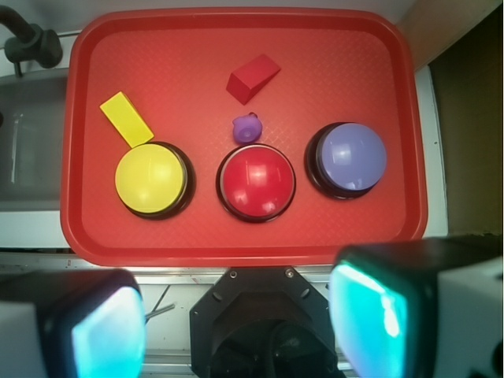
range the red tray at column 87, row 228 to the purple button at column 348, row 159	29.5 cm
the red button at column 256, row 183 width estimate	7.9 cm
